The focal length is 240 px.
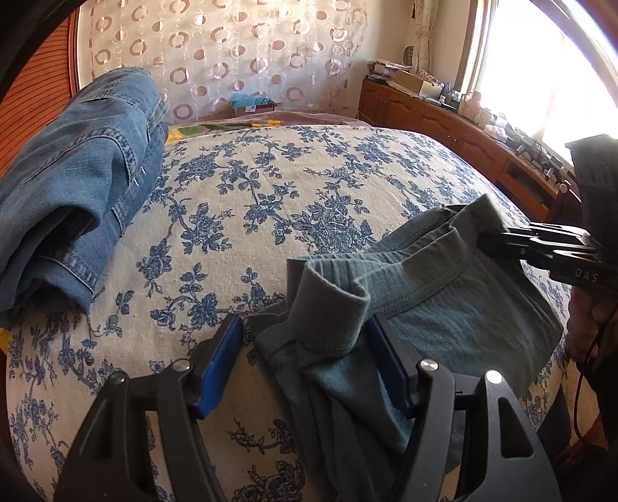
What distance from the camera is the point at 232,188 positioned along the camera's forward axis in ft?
0.690

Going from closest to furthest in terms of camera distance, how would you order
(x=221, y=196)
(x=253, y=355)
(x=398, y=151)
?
(x=253, y=355) → (x=221, y=196) → (x=398, y=151)

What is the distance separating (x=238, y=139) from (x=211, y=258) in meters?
0.219

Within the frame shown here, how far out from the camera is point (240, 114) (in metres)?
1.514

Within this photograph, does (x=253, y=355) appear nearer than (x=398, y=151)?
Yes

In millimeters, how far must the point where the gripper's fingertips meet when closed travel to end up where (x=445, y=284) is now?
92

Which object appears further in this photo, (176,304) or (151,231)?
(151,231)

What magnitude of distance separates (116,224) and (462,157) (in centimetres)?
158.9

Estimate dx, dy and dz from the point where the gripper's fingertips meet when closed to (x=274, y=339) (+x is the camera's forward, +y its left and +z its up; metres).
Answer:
(-0.023, 0.015, -0.004)

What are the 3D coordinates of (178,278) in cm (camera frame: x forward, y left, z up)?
(13.9, 8.4, -1.4)

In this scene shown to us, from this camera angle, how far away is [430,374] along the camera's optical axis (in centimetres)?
6.5

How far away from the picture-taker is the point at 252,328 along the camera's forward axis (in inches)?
4.58

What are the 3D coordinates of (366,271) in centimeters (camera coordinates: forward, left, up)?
(12.4, -3.1, -0.8)

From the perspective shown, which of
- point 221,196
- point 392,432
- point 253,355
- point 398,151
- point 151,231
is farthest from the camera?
point 398,151

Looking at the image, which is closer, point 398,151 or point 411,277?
point 411,277

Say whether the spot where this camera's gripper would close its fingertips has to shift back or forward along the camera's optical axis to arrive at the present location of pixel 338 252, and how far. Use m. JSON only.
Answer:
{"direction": "forward", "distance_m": 0.039}

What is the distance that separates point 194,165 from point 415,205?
0.809 ft

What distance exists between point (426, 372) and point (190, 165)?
285mm

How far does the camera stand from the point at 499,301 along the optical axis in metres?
0.126

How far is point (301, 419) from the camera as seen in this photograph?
0.083 m

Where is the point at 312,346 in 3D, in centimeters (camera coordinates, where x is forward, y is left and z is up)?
(9.9, -0.2, -4.0)

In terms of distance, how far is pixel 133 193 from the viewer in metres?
0.160

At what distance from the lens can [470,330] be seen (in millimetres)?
115

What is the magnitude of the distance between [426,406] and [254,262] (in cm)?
13.1

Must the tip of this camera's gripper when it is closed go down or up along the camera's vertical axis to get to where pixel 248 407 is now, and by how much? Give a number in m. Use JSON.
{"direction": "down", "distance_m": 0.038}

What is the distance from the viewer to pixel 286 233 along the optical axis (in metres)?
0.176

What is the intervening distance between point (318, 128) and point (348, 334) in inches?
13.70
